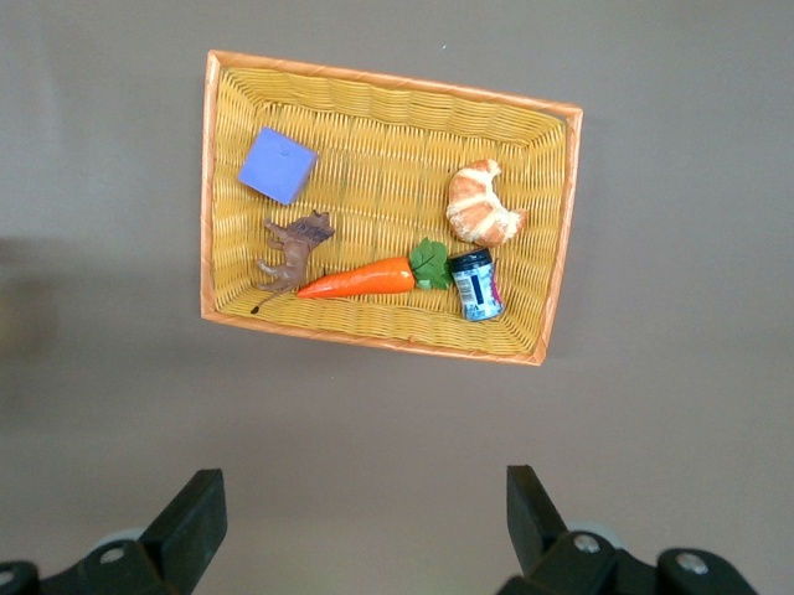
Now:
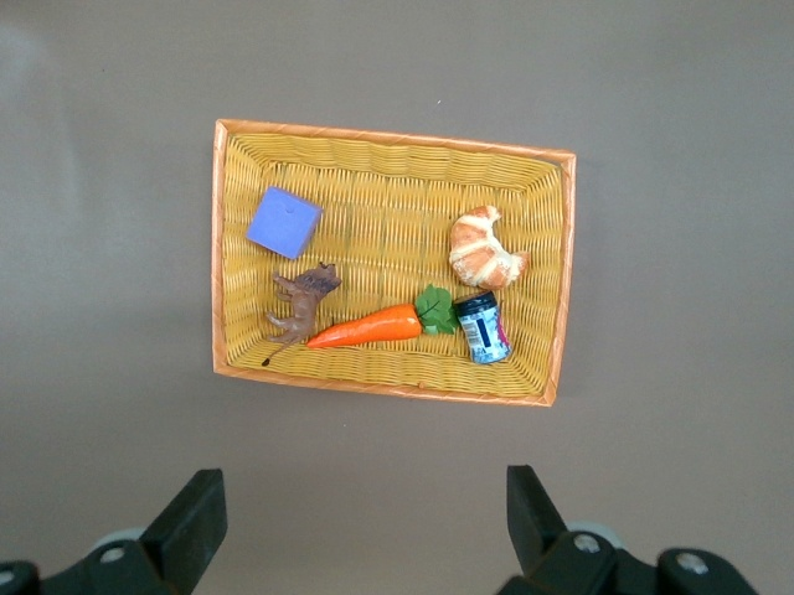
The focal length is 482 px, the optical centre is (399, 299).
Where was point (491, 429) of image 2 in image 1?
[479, 386]
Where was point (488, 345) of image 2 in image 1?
[481, 302]
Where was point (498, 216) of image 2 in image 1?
[498, 171]
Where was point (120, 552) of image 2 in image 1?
on the gripper
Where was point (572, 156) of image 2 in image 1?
[579, 111]
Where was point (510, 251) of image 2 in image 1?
[508, 207]
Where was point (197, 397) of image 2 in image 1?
[184, 343]
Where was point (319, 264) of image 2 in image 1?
[312, 212]
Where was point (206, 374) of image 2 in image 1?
[193, 320]
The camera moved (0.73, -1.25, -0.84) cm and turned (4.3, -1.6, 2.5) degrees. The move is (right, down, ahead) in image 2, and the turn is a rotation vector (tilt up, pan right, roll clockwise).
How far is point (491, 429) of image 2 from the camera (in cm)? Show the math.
In image 1: (479, 386)
Lens distortion: small
With the camera's turn undone = (479, 386) rotated by (-4.3, 1.6, -2.5) degrees = (499, 421)
Disparity in x = 499 - 491 = 8 px, too small to triangulate
Depth ≈ 61.3 cm
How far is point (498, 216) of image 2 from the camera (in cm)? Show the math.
In image 1: (498, 171)
Lens distortion: small
With the camera's turn undone = (498, 171) rotated by (-4.3, 1.6, -2.5) degrees = (505, 204)
Disparity in y = 204 - 216 = -12 px
Pixels from centre = 204 - 299 = -95 px
Depth = (focal length * move down - pixels from centre * move ahead) / disparity = (482 * (-1.25) - (-95) * (-0.84)) / (-12) = (-602.5 - 79.8) / (-12) = -682.3 / (-12) = 56.9 cm
